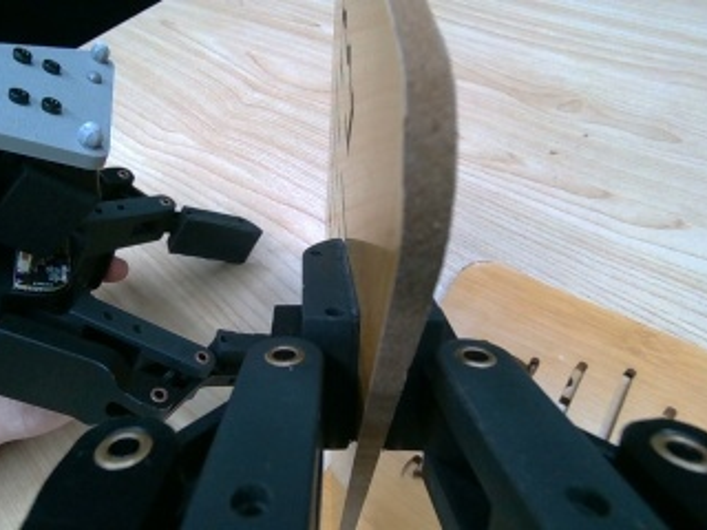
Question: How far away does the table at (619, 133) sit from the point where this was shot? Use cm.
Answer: 27.3

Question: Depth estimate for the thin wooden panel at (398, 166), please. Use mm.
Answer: 50

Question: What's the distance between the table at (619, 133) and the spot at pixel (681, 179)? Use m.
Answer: 0.042

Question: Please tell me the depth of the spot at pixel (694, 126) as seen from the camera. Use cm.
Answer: 27.1

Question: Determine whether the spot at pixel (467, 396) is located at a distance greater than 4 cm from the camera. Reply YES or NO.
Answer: YES

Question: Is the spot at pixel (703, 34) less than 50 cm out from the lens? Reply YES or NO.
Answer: YES

